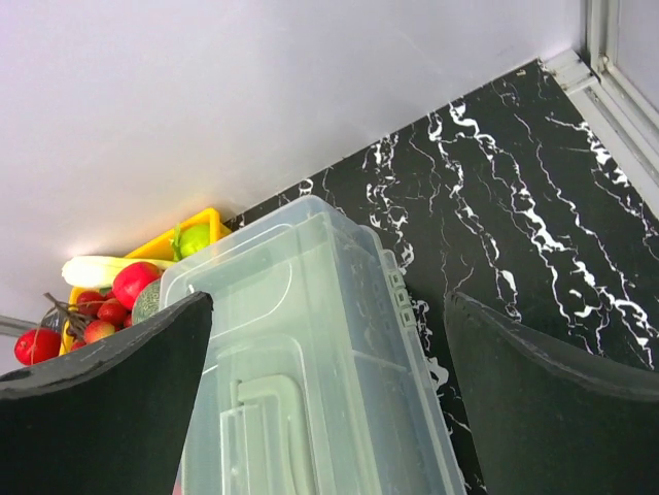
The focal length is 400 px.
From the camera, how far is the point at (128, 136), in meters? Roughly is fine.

0.54 meters

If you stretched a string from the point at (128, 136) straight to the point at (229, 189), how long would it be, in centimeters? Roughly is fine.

17 centimeters

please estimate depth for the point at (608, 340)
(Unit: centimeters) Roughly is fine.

37 centimeters

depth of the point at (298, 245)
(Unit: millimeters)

324 millimeters

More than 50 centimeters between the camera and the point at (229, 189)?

yes

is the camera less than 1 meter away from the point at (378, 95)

yes

